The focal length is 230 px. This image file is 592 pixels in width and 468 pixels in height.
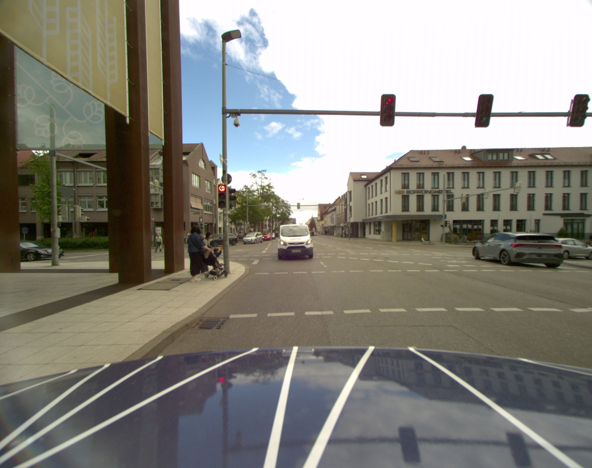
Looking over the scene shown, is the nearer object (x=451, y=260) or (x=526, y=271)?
(x=526, y=271)

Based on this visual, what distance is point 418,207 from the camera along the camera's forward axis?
3242 cm

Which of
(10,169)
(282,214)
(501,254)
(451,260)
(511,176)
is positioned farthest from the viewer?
(282,214)

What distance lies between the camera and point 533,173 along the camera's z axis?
104 ft

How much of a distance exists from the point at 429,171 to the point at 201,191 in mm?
33942

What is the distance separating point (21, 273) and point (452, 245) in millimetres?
35471

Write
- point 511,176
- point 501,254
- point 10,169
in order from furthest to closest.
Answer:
point 511,176 > point 501,254 > point 10,169

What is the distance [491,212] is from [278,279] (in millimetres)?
37092

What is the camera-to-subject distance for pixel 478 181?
32166mm

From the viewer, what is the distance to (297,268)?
9.89 metres

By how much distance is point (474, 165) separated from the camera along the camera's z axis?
3137 cm

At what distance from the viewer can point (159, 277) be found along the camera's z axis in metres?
8.05

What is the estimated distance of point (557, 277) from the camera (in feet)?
25.6

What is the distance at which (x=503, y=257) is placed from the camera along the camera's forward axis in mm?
10226

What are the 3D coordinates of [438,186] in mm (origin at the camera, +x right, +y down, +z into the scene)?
(20282, -6747, 31901)

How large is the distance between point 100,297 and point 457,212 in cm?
3837

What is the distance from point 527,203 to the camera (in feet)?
103

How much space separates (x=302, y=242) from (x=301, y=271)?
3373 mm

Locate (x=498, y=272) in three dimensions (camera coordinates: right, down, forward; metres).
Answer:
(7.86, 1.48, 8.72)

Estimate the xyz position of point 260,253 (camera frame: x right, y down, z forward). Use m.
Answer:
(-2.71, 1.50, 17.24)

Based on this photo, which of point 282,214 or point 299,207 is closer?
point 299,207

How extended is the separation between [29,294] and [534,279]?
49.6ft

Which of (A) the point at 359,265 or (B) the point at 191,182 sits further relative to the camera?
(B) the point at 191,182
